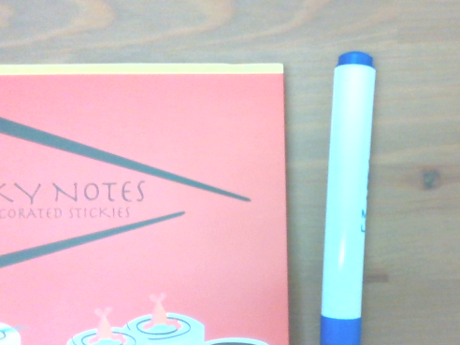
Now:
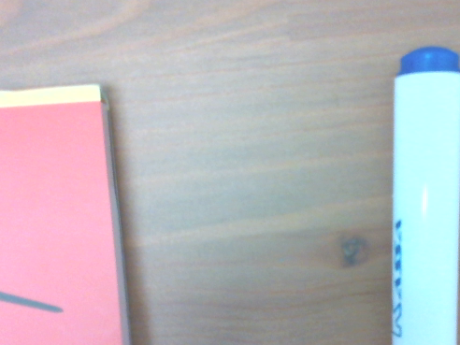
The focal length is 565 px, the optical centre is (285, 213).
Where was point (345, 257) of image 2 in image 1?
[425, 183]
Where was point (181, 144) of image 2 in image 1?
[325, 104]
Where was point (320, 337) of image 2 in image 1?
[406, 235]
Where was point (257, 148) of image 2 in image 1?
[372, 109]
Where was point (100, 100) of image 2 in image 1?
[282, 73]
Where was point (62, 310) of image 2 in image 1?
[249, 200]
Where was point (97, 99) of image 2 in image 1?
[281, 72]
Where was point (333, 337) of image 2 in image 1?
[415, 236]
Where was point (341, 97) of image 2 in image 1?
[428, 80]
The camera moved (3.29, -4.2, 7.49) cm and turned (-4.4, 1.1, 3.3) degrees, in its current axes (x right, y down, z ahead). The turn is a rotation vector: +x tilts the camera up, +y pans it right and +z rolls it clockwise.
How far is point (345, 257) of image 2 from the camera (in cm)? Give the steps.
In image 1: (425, 183)
Lens distortion: small
Without the rotation = (425, 183) rotated by (4.4, -1.1, -3.3) degrees = (411, 132)
Parallax in y = 132 - 257 = -125 px
Pixels from centre = 132 - 213 = -81 px
Depth = (focal length * move down - pixels from centre * move ahead) / parallax = (565 * (-4.2) - (-81) * 7.49) / (-125) = (-2373 - (-606.69)) / (-125) = -1766.31 / (-125) = 14.1 cm
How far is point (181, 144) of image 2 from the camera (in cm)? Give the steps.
In image 1: (325, 104)
Lens distortion: small
Without the rotation = (325, 104) rotated by (4.4, -1.1, -3.3) degrees = (307, 57)
Parallax in x = 307 - 181 = 126 px
Pixels from centre = 307 - 285 = 22 px
Depth = (focal length * move right - pixels from centre * move ahead) / parallax = (565 * 3.29 - 22 * 7.49) / 126 = (1858.85 - 164.78) / 126 = 1694.07 / 126 = 13.4 cm
